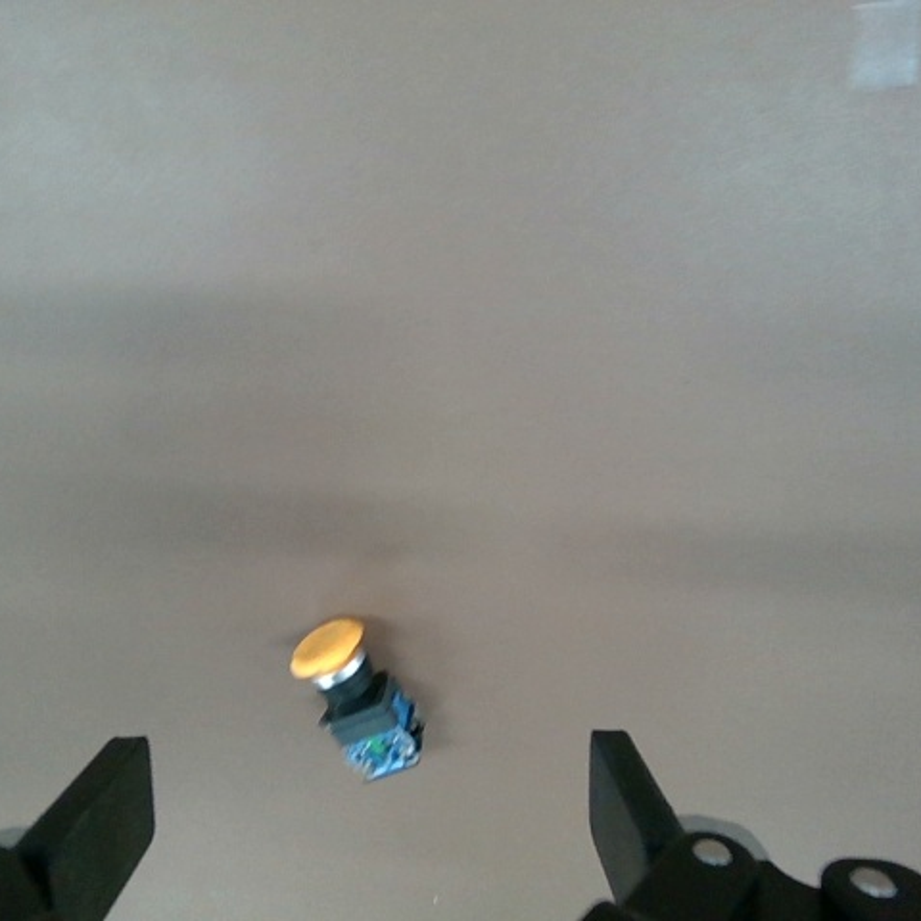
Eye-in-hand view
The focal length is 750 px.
Question: Left/right offset of the yellow button with respect to the end effector (cm)? Round it. Count right as positive.
Answer: -3

Question: Is the yellow button beyond where the jaws end up after a 50 centimeters advance along their pointing direction? Answer yes or no.
Answer: No.

